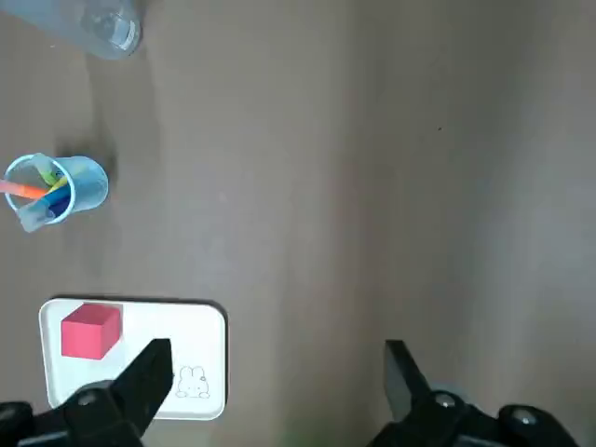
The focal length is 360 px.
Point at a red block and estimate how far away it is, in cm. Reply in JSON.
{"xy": [91, 330], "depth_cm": 54.2}
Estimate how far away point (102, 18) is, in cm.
42.1
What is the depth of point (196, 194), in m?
0.56
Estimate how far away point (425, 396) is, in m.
0.10
